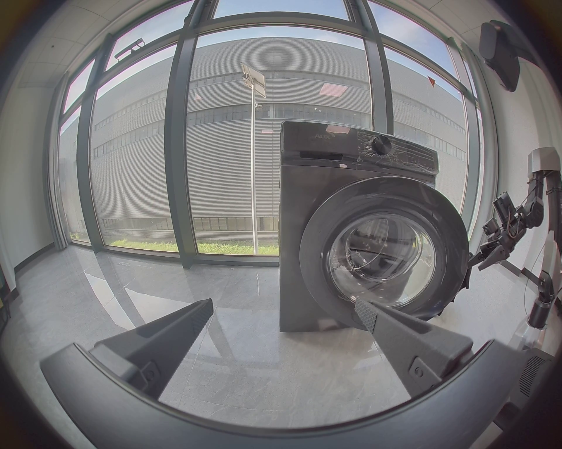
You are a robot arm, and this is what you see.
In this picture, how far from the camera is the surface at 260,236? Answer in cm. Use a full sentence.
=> The range from the camera to the surface at 260,236 is 116.0 cm.
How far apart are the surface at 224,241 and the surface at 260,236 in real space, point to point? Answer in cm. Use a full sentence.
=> The direct distance between the surface at 224,241 and the surface at 260,236 works out to 29.5 cm.
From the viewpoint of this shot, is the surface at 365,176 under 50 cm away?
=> Yep
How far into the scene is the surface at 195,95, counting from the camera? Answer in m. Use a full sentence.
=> Along the camera's viewing axis, the surface at 195,95 is 0.814 m out.
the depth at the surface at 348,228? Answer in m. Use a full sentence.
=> In this image, the depth of the surface at 348,228 is roughly 0.443 m.
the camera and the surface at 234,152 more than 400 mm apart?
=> Yep
